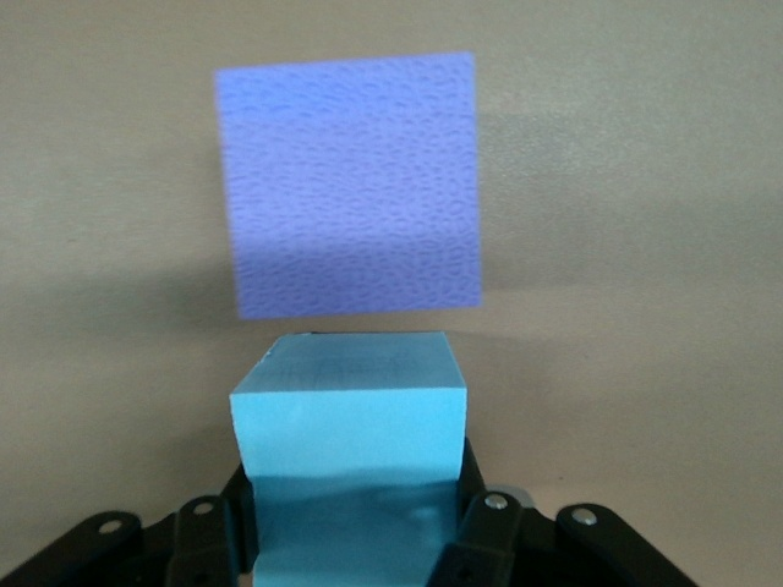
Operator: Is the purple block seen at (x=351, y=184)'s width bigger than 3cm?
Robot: yep
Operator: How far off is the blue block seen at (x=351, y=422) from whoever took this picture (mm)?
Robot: approximately 121mm
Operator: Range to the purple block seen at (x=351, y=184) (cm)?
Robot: approximately 10.9cm
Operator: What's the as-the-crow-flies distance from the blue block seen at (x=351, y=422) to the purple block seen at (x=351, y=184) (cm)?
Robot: approximately 5.9cm
